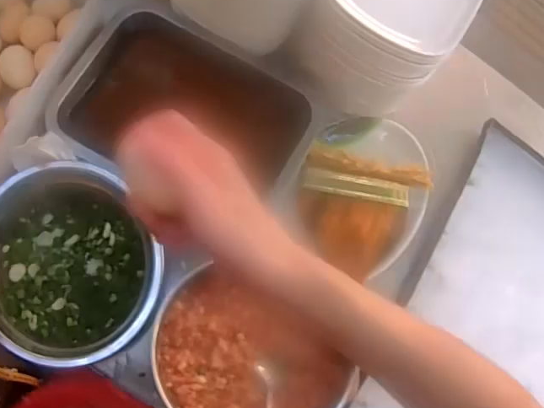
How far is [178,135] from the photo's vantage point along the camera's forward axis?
31.3 cm

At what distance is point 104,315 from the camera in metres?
0.487

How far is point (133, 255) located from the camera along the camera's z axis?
1.631ft

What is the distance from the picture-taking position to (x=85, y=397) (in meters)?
0.988

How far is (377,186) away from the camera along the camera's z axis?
0.566m

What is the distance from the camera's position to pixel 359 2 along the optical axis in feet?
1.487

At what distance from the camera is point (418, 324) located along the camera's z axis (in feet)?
1.044

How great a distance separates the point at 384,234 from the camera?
552 millimetres

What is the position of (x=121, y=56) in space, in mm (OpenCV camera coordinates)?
(-170, -167, 554)

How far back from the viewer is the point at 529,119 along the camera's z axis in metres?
0.665
